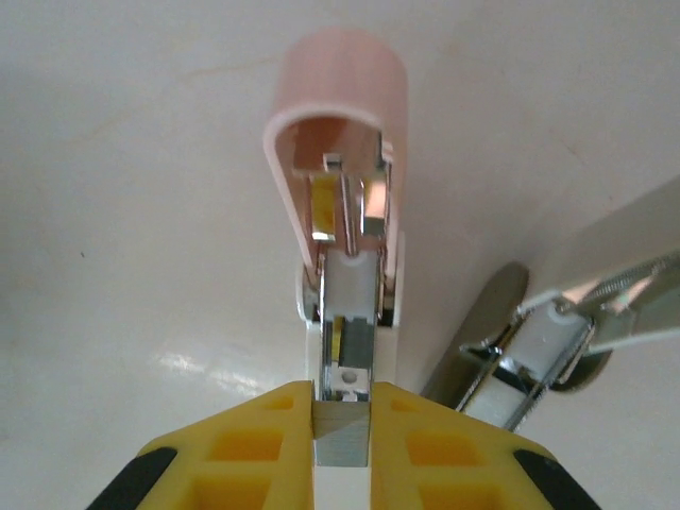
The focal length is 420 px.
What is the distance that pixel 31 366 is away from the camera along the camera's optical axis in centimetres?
14.5

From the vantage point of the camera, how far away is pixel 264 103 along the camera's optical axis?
126mm

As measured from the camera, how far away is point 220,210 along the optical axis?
13.1 cm

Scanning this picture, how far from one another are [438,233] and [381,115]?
0.244 feet

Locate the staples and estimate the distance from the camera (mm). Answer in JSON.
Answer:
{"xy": [342, 447], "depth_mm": 92}

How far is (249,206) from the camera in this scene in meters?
0.130

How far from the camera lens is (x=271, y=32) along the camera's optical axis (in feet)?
0.406

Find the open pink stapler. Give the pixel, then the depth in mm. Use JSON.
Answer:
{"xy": [338, 181], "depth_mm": 75}

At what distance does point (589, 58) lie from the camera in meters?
0.115

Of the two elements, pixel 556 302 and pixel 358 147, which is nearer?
pixel 358 147

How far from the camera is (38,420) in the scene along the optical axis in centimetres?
14.7

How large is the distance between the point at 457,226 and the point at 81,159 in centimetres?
12.1

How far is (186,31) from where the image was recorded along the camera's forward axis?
4.97 inches

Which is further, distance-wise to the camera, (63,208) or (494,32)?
(63,208)

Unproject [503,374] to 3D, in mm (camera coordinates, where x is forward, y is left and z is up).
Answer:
(109, -43, -31)

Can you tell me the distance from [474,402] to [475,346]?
1.5cm

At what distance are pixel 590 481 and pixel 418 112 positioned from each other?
0.408 feet

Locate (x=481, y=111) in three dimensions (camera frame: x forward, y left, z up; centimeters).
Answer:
(11.9, -4.1, 4.1)
